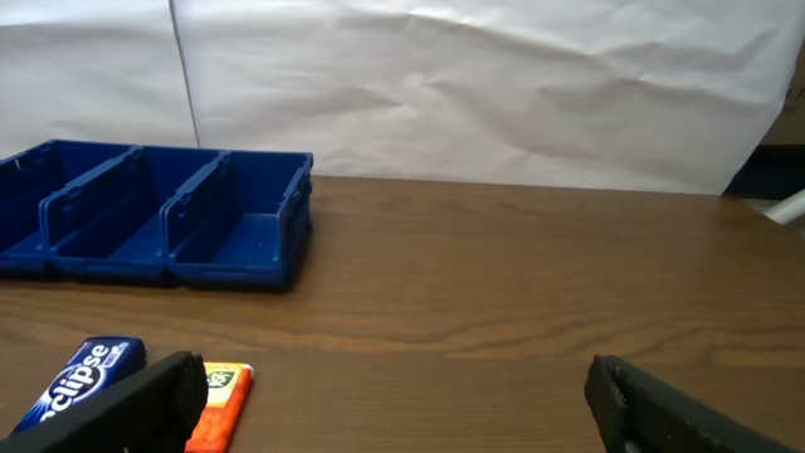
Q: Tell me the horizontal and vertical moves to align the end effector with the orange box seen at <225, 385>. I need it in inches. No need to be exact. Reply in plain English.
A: Move 5 in to the left and 6 in down to align with the orange box seen at <225, 385>.
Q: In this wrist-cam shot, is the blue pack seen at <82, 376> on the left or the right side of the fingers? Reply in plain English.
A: Left, I think.
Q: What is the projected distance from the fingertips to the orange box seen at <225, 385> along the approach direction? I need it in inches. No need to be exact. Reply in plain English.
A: Roughly 4 in.
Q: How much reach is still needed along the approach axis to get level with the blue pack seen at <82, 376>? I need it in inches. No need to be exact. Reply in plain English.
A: Around 4 in forward.
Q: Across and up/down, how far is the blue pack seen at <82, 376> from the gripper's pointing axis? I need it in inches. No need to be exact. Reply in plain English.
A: The in-plane displacement from the gripper axis to the blue pack seen at <82, 376> amounts to 8 in to the left and 5 in down.
